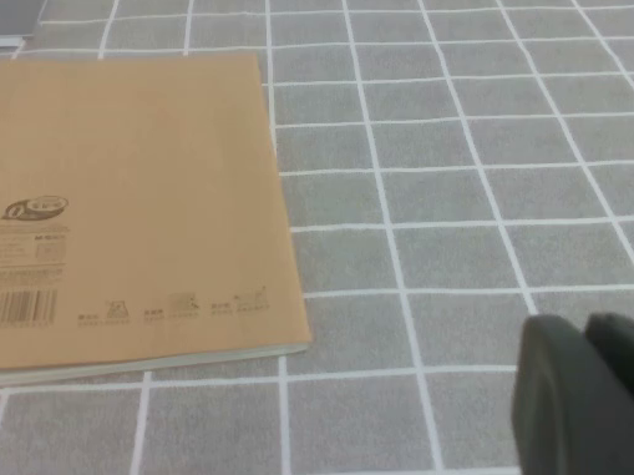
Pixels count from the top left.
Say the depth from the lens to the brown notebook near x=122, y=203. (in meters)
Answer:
0.342 meters
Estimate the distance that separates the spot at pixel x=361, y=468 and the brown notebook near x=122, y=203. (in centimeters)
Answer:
16.6 centimeters
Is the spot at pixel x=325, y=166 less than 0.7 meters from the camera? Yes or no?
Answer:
yes
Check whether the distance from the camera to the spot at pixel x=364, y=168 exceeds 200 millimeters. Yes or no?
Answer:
yes
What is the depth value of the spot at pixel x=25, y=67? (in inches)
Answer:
16.7 inches
